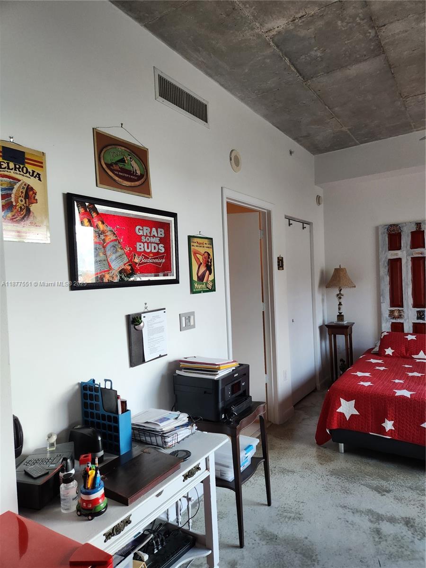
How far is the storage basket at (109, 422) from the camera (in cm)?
177.3
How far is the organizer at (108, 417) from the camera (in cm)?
177.3
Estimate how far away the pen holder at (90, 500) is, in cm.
128.2
